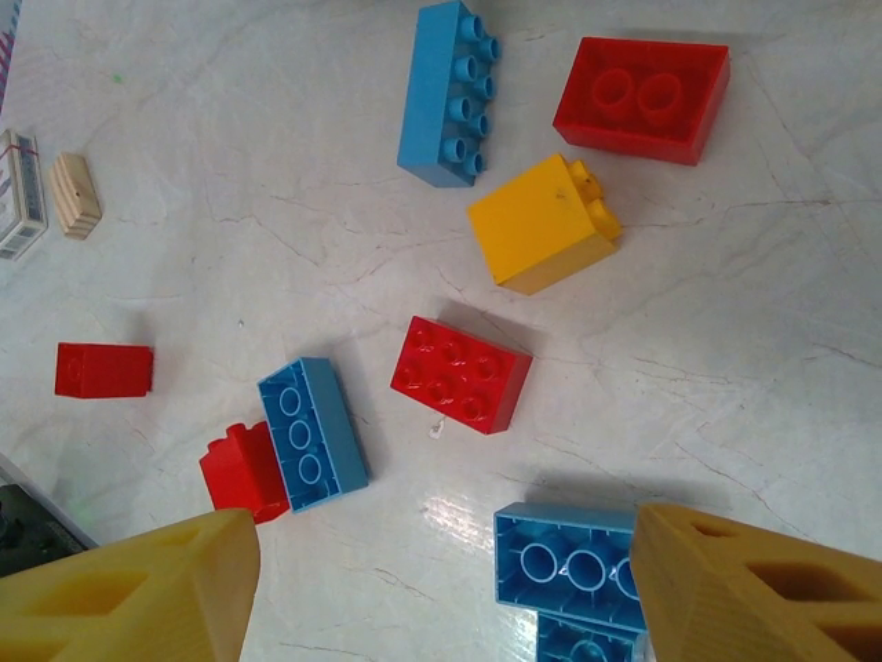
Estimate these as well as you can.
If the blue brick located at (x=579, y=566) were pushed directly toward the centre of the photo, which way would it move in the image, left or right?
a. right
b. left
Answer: b
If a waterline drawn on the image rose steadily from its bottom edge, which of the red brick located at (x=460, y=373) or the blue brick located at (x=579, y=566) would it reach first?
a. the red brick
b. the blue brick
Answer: b
